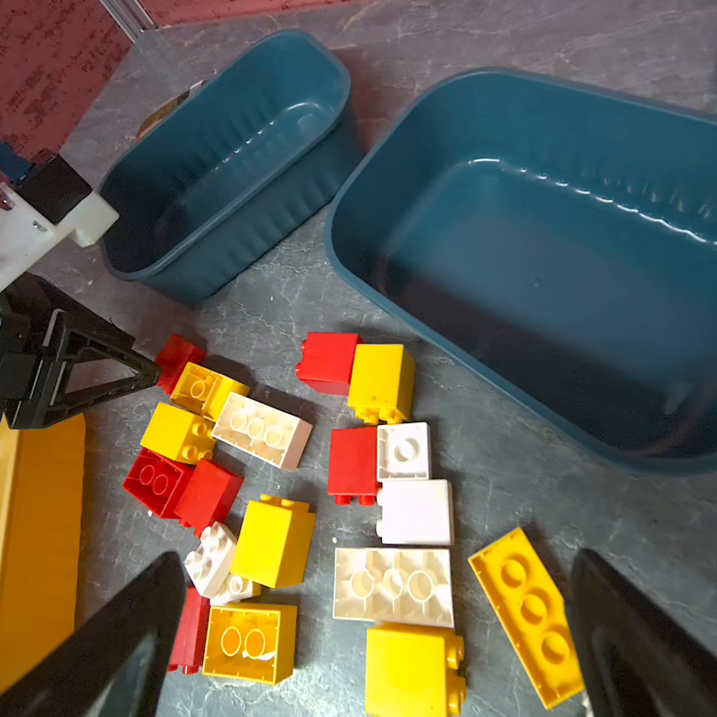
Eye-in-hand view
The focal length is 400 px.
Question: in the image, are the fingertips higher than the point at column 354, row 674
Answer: Yes.

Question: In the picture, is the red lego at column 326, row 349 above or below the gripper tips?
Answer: In the picture, the red lego at column 326, row 349 is above the gripper tips.

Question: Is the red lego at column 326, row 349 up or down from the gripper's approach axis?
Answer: Move down.

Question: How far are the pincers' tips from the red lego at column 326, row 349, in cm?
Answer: Close to 18.3 cm.

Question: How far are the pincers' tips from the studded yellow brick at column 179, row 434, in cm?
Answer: Close to 23.3 cm.

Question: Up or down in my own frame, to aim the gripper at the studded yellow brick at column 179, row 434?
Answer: The gripper should go down.

